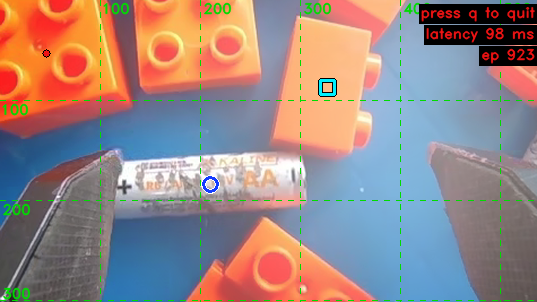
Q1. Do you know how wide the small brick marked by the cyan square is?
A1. About 1.9cm

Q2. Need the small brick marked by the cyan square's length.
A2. About 3.3cm

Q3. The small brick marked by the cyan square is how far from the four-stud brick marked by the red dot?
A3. About 6.8cm

